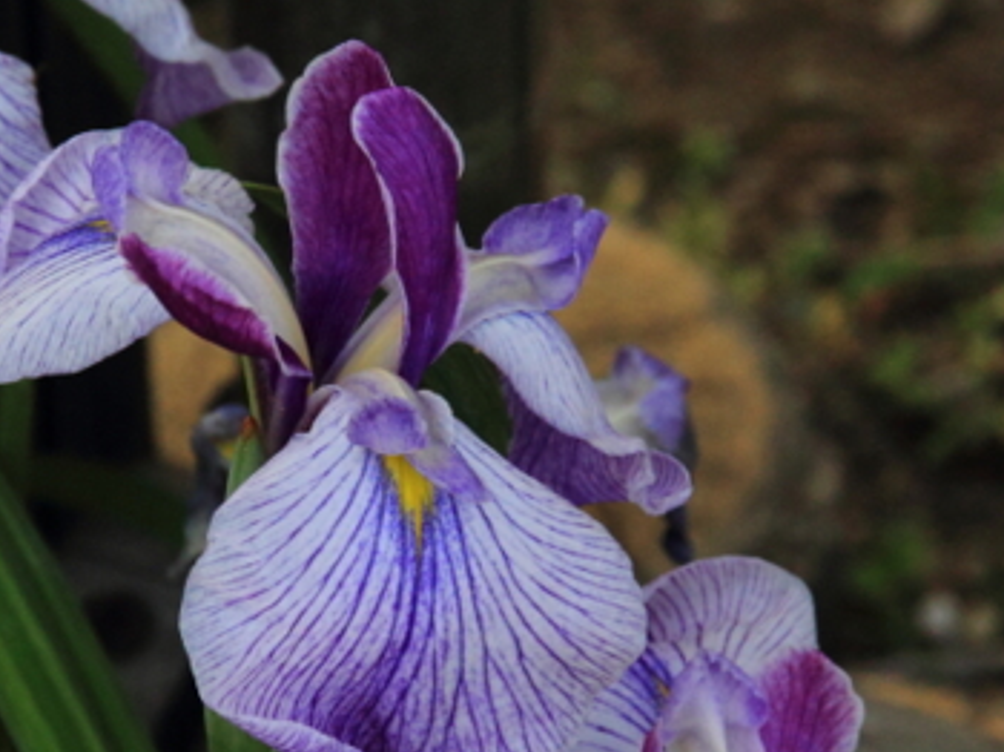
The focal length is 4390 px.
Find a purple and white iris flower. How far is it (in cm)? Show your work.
Position in the image: (362, 463)
Edges: (87, 133), (586, 716)
Size in pixels = √((586 − 87)² + (716 − 133)²) = 767 px
Real size ≈ 12.3 cm
Depth = focal length × real size ÷ size in pixels = 4390 × 12.3 ÷ 767 = 70.4 cm
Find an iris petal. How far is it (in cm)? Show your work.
Position in the image: (405, 612)
Edges: (202, 561), (629, 661)
Size in pixels = √((629 − 202)² + (661 − 561)²) = 439 px
Real size ≈ 7.0 cm
Depth = focal length × real size ÷ size in pixels = 4390 × 7.0 ÷ 439 = 70.0 cm
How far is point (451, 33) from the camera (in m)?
1.29
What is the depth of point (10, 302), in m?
0.73
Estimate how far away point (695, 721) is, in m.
0.75
